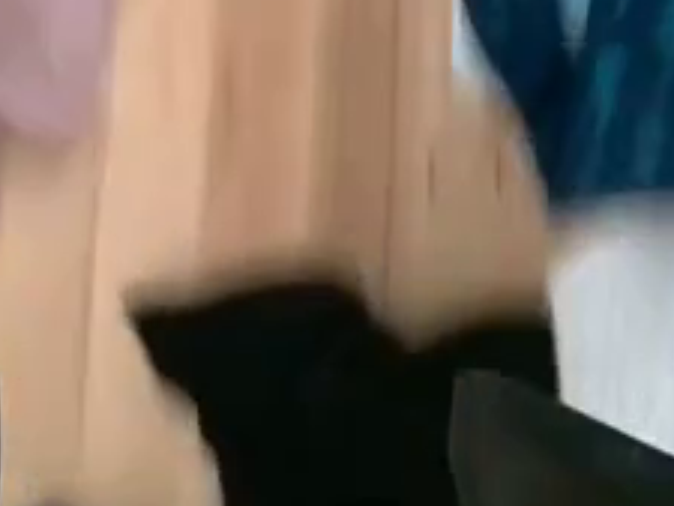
**Question:** Is the separation between the point at (660, 471) and the camera under 5.8 cm? Return a boolean.
**Answer:** false

**Question:** Is the separation between the point at (235, 124) and the camera under 30 cm? Return a boolean.
**Answer:** false

**Question:** Is the separation between the point at (19, 196) and the camera under 19 cm? Return a boolean.
**Answer:** false

**Question:** Is the separation between the point at (492, 345) and the camera under 20 cm? Return a boolean.
**Answer:** false

**Question:** Is the separation between the point at (384, 306) and the camera under 90 cm? Return a boolean.
**Answer:** true

**Question:** Is the separation between the point at (600, 300) and the camera under 20 cm? Return a boolean.
**Answer:** false

